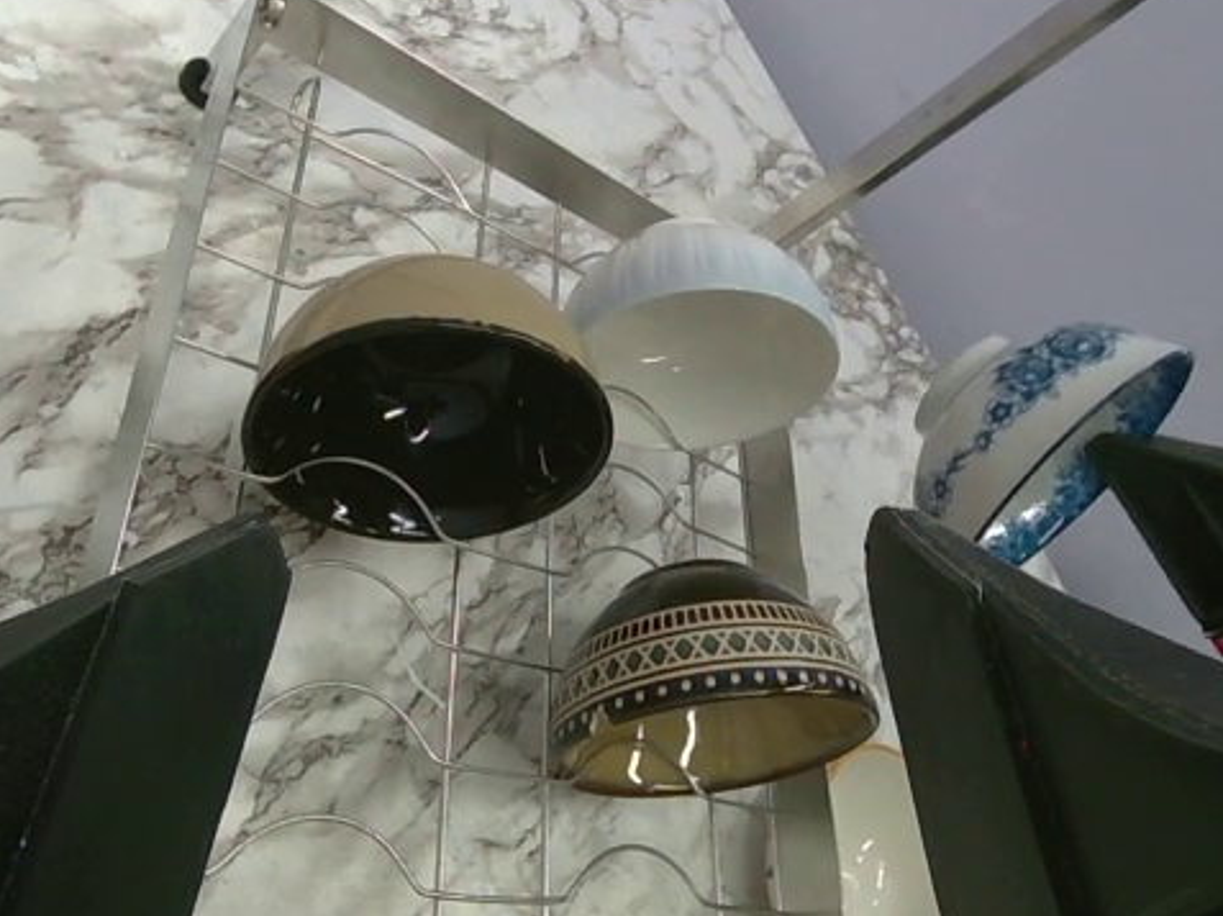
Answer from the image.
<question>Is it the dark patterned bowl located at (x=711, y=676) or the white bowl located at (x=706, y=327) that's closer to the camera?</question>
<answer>The dark patterned bowl is closer to the camera.</answer>
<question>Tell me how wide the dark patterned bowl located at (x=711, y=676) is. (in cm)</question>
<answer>About 9.5 cm across.</answer>
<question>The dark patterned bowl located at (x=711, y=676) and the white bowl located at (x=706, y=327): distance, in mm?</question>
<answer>roughly 140 mm</answer>
